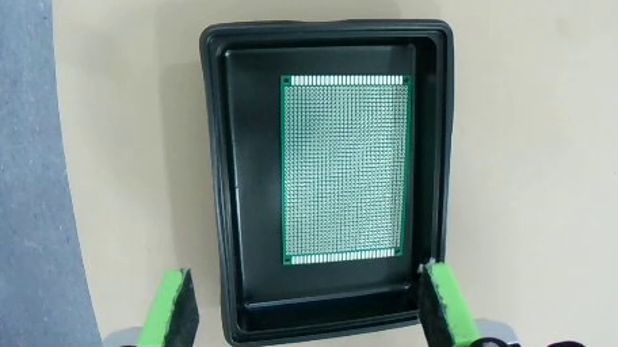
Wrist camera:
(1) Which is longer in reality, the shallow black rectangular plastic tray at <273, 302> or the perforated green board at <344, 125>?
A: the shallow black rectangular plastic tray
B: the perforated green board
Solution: A
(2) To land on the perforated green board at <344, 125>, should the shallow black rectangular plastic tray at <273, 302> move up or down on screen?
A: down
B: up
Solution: B
